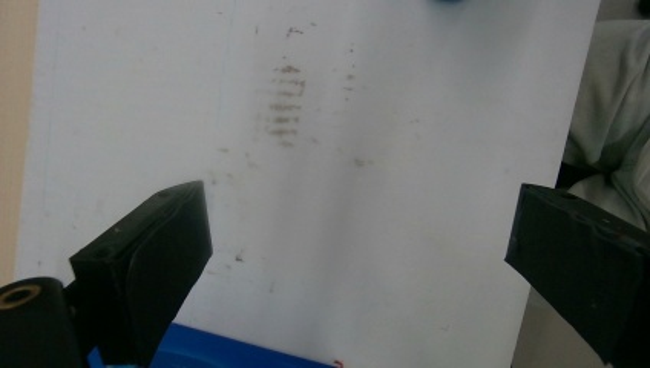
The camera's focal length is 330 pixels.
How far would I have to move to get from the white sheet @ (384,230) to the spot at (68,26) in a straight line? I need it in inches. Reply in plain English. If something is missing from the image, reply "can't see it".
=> Close to 14.3 inches.
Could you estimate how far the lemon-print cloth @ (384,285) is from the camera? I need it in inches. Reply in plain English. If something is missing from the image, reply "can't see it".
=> can't see it
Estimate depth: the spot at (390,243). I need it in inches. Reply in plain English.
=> Maybe 11.4 inches.
